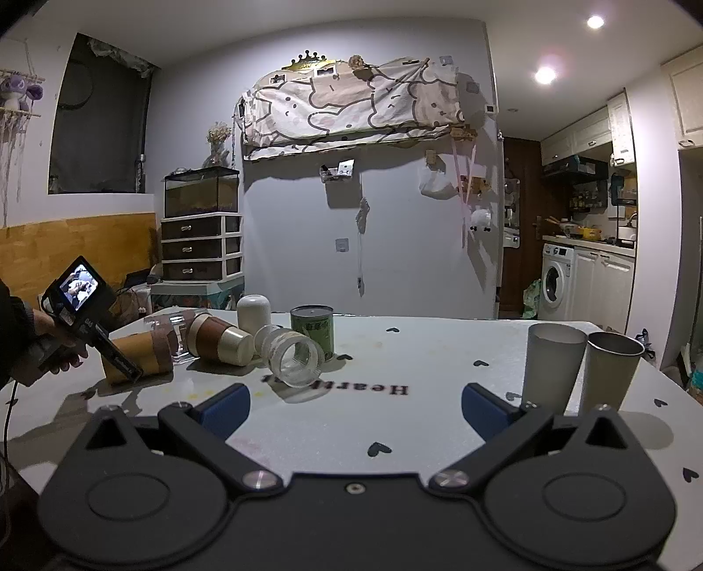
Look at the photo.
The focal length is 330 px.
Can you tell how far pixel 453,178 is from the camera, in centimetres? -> 121.9 centimetres
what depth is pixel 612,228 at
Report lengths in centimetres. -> 218.8 centimetres
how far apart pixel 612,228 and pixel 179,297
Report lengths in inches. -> 126.0 inches
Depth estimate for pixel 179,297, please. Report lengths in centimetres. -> 120.1 centimetres
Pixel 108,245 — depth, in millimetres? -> 1137 millimetres
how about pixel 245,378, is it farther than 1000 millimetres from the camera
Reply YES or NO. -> NO
